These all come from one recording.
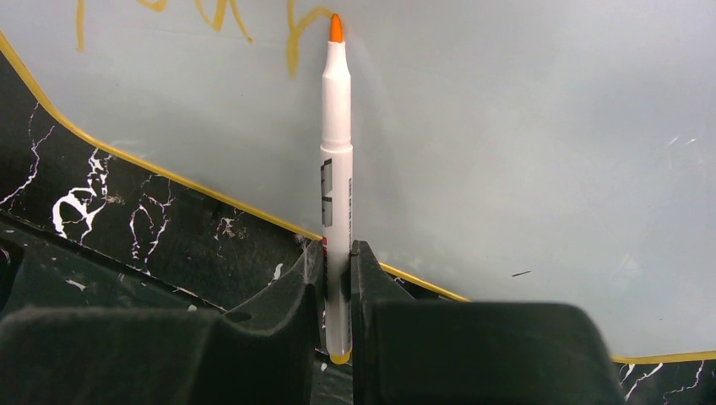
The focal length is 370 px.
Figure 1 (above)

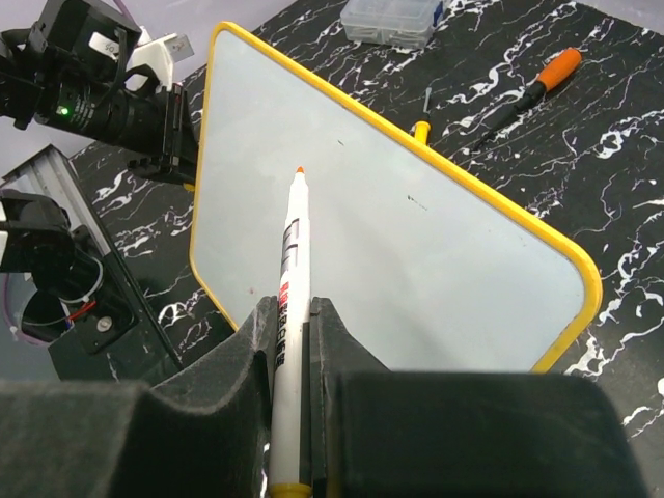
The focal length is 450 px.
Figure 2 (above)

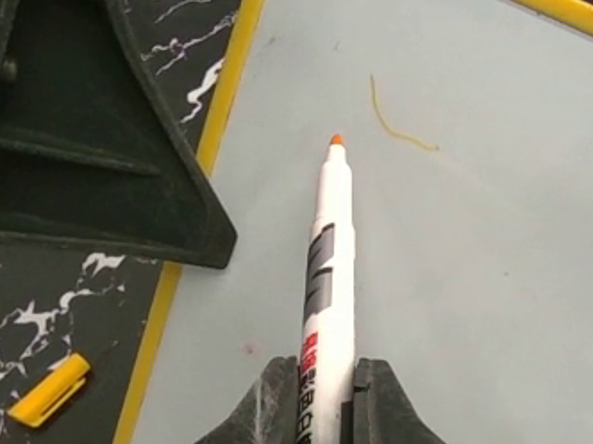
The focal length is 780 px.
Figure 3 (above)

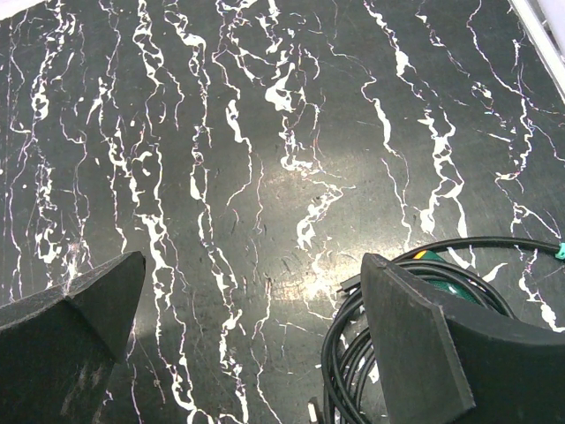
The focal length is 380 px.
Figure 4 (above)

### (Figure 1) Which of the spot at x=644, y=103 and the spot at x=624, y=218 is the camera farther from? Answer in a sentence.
The spot at x=624, y=218 is deeper.

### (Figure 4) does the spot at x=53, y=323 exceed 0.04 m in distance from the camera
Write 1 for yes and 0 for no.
1

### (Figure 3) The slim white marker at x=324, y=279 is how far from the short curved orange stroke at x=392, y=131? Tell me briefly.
Straight line: 0.063 m.

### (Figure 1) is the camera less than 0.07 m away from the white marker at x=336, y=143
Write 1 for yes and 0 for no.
0

